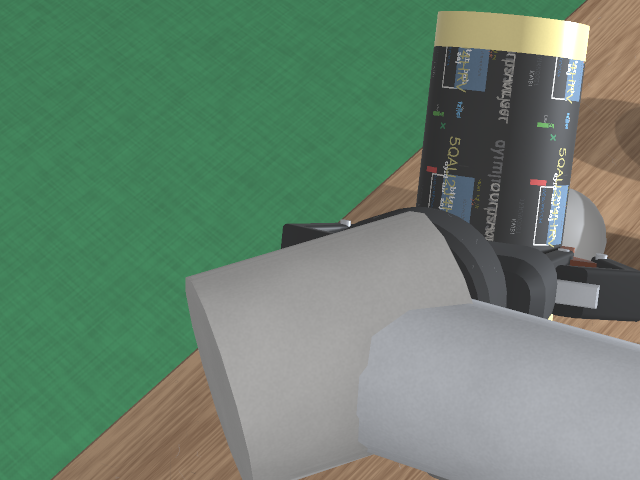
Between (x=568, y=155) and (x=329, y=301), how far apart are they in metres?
0.270

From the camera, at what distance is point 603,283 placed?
1.562 feet

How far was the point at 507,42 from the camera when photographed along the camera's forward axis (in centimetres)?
52.9

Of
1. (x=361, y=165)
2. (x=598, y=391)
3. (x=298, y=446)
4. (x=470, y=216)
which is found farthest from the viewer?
(x=361, y=165)

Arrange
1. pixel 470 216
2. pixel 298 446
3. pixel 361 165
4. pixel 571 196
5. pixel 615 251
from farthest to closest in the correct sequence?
1. pixel 361 165
2. pixel 615 251
3. pixel 571 196
4. pixel 470 216
5. pixel 298 446

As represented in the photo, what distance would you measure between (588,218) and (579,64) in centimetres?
28.2

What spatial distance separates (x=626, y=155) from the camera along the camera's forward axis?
919 millimetres

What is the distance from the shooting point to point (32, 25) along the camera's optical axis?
205.0cm

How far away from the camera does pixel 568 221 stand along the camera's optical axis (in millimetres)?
808

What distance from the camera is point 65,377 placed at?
5.593 feet

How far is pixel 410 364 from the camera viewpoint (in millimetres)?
299

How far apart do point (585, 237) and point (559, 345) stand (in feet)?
1.735

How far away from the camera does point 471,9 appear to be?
6.831ft

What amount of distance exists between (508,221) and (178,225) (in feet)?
4.376

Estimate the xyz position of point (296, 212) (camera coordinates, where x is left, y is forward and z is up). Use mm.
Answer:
(34, 1857, 40)

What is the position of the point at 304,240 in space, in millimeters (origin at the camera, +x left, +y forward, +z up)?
(6, 509, 0)

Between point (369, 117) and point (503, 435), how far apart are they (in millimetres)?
1683

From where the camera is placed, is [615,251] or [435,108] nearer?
[435,108]

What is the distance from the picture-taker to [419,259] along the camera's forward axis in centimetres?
31.3

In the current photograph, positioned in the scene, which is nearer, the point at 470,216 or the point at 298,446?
the point at 298,446

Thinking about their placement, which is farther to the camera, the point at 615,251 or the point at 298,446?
the point at 615,251

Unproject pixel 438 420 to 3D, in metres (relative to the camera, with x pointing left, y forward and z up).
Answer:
(-0.027, 0.295, -0.041)

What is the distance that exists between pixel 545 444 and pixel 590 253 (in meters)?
0.545
